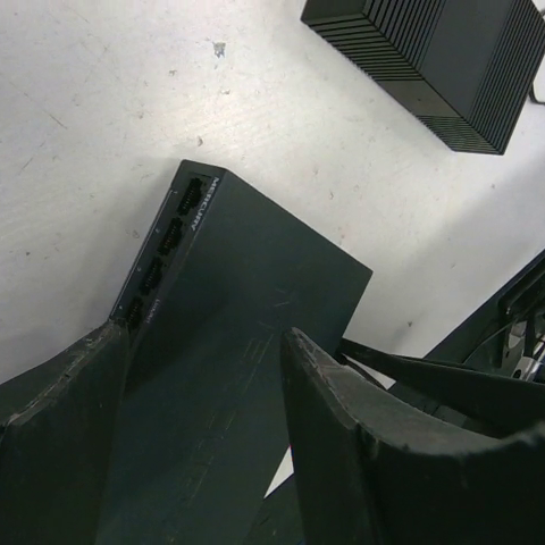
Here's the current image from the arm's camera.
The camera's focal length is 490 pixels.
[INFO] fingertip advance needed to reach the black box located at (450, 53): 119 mm
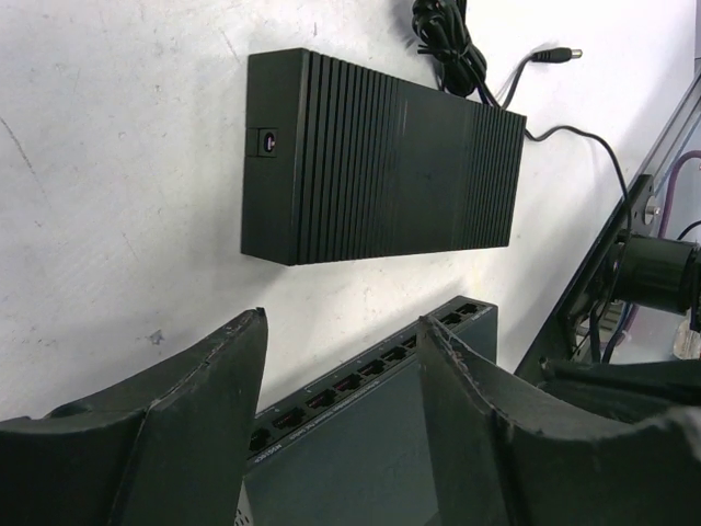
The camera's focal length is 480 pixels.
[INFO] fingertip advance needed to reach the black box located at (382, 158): 57 mm
